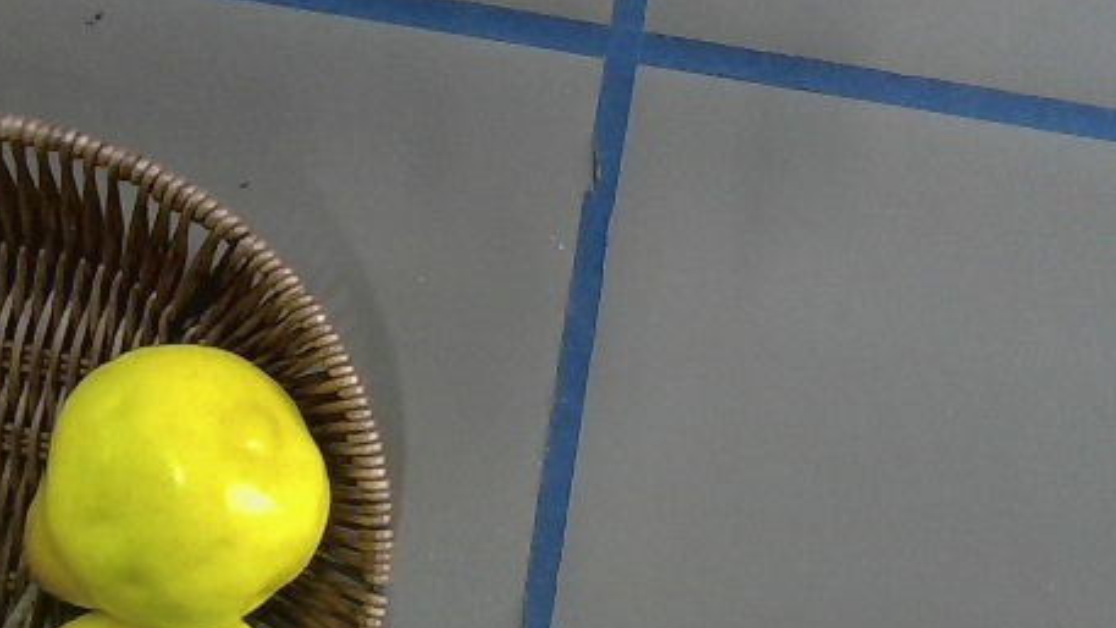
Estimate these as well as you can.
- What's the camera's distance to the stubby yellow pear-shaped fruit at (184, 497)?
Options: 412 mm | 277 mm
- 277 mm
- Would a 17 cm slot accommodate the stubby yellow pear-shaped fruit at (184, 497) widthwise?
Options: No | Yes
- Yes
